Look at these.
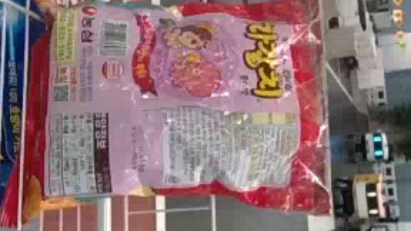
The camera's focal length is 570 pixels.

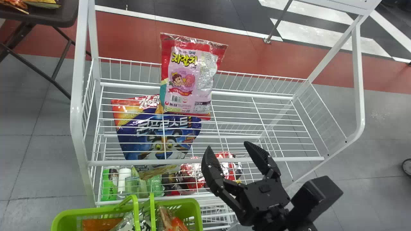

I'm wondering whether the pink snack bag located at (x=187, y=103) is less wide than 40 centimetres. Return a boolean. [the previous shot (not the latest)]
true
